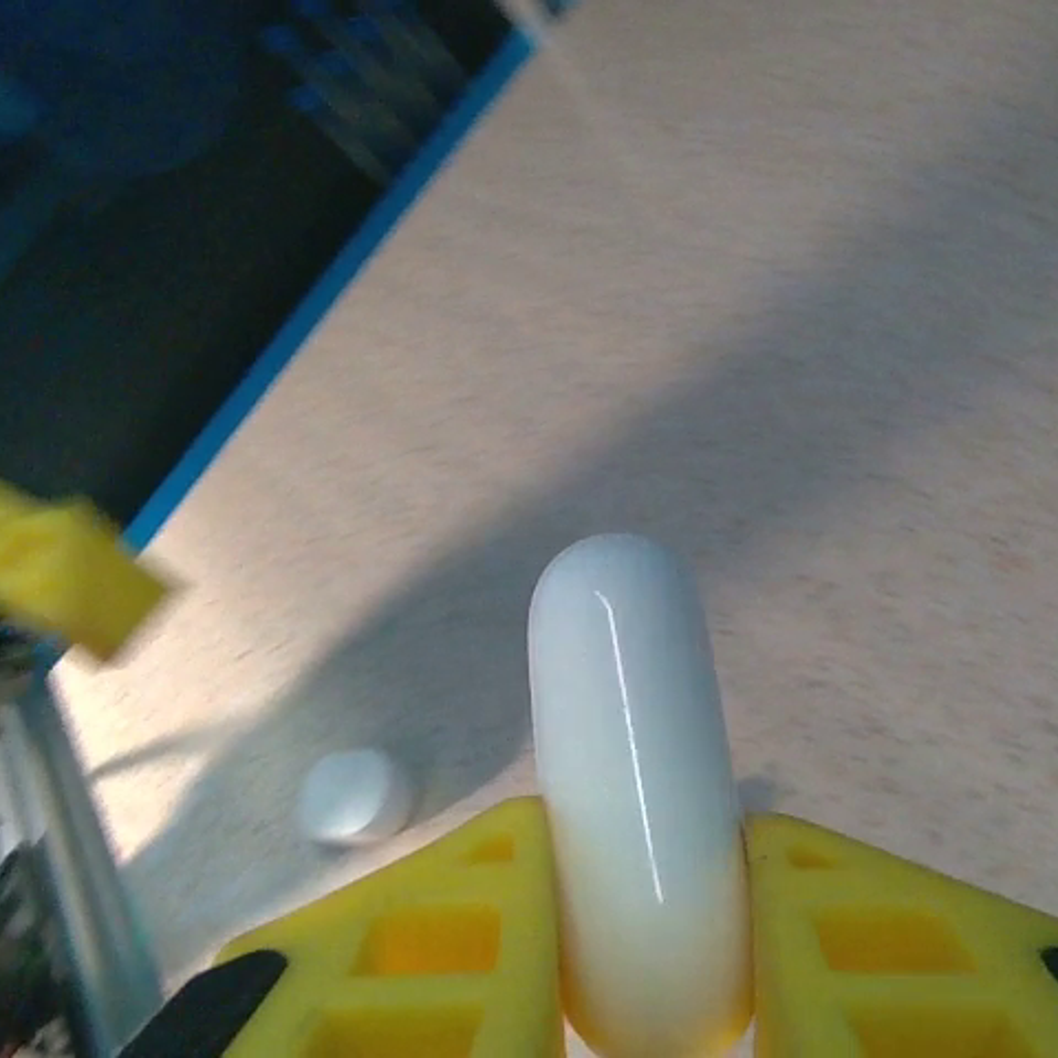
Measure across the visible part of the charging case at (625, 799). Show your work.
Real span: about 1.9 cm
Edge pixels: (548, 810), (734, 785)
Apparent span = sqrt((734 - 548)^2 + (810 - 785)^2) = 188 px
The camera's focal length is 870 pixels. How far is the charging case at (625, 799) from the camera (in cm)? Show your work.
Depth = focal length * real span / apparent span = 870 * 1.9 / 188 = 8.8 cm
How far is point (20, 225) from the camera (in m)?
0.601
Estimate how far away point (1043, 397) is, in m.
0.333
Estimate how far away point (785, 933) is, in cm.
6.5
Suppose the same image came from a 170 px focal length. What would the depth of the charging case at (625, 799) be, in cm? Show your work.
Depth = focal length * real span / apparent span = 170 * 1.9 / 188 = 1.7 cm
